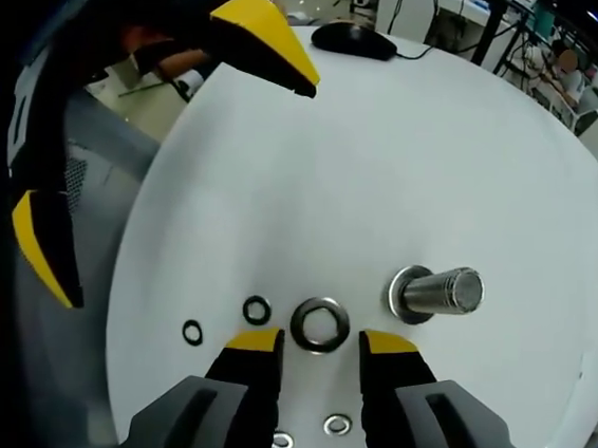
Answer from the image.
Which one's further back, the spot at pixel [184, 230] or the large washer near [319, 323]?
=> The spot at pixel [184, 230].
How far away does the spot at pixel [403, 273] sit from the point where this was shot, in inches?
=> Approx. 5 inches.
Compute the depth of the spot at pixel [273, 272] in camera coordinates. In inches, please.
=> Approx. 6 inches.
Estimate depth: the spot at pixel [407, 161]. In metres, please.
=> Approx. 0.16 metres.
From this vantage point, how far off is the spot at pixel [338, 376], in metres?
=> Approx. 0.11 metres.
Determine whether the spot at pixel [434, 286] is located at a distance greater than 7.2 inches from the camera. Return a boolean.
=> False
